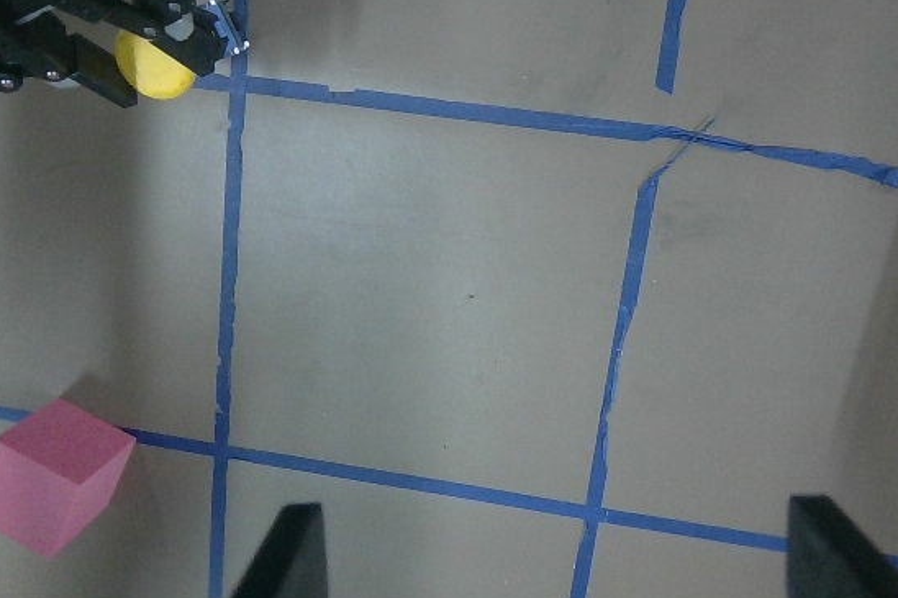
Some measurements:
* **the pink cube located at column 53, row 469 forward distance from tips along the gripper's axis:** 273 millimeters
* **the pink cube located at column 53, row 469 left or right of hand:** left
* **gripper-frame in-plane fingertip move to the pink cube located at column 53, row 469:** left: 274 millimeters; down: 104 millimeters
